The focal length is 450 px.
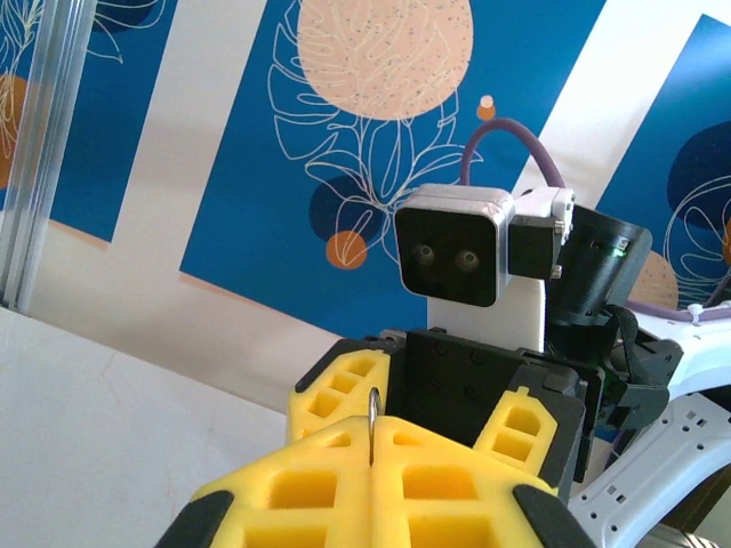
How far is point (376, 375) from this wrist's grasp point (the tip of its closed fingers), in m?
0.08

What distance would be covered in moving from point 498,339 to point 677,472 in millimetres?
349

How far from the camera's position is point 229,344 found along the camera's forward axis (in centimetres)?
72.4

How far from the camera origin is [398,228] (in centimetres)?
17.4

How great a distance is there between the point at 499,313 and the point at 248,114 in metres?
0.56

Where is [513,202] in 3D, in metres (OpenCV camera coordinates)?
(0.054, -0.026, 0.164)

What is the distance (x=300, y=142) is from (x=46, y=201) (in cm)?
39.3

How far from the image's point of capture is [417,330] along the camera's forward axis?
19.7 cm

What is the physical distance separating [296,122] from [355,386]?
1.777ft

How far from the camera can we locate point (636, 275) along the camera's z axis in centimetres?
26.3

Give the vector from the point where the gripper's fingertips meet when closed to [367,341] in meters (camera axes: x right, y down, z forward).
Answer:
(-0.001, -0.005, 0.099)

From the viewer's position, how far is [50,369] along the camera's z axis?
572 mm

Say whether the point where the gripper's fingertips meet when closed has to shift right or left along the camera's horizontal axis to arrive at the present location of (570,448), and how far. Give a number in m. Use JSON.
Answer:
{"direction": "right", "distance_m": 0.059}

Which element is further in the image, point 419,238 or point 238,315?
point 238,315

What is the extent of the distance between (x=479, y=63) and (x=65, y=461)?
2.257 ft

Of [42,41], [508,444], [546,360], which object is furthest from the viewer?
[42,41]

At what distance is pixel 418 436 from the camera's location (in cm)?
8.0

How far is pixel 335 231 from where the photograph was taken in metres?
0.67

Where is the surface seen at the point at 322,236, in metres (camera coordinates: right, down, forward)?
(-0.065, -0.055, 0.676)

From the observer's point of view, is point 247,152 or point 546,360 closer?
point 546,360

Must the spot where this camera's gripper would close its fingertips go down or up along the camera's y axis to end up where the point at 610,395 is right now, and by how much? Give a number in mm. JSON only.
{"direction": "down", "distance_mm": 35}

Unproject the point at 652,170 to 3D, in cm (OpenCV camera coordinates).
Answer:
(41.3, -14.8, 64.1)

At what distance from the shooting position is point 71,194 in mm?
667

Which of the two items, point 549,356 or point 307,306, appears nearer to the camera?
point 549,356

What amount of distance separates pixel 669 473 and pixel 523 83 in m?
0.49

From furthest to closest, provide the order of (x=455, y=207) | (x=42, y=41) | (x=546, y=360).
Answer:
(x=42, y=41) → (x=546, y=360) → (x=455, y=207)

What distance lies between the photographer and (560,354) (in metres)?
0.26
